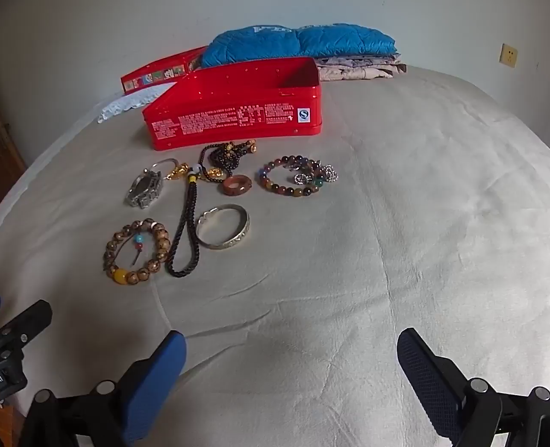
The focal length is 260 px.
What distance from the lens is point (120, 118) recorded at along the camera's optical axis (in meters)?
0.55

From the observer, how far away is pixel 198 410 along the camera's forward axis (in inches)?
4.88

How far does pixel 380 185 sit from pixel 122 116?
639 mm

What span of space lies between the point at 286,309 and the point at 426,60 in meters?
0.99

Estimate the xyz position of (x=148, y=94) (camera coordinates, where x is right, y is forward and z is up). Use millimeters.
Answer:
(-333, 574, 348)

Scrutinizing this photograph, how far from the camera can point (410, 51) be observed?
0.68 meters

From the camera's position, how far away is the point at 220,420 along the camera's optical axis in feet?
0.39

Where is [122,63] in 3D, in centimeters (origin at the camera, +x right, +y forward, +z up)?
(-60.0, 75.8, 64.9)

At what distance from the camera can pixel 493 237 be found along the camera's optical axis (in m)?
0.19

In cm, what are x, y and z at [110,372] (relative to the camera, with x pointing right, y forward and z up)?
(-12.4, 14.2, -10.4)

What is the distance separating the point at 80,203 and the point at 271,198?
283 mm

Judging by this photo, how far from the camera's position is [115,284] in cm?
19.7

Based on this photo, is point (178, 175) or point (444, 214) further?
point (178, 175)

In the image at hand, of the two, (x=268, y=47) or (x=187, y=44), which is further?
(x=187, y=44)

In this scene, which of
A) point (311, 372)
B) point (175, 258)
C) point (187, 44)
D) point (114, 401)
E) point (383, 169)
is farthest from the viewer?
point (187, 44)

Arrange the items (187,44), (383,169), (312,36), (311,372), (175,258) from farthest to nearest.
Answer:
(187,44) → (312,36) → (383,169) → (175,258) → (311,372)

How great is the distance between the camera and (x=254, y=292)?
180 mm

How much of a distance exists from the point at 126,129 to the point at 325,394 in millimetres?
569

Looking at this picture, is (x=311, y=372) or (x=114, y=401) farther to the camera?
(x=311, y=372)

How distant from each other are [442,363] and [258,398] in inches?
4.21

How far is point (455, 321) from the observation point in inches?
5.68

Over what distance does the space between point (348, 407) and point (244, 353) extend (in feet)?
0.24

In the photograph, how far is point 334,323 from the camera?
157 millimetres
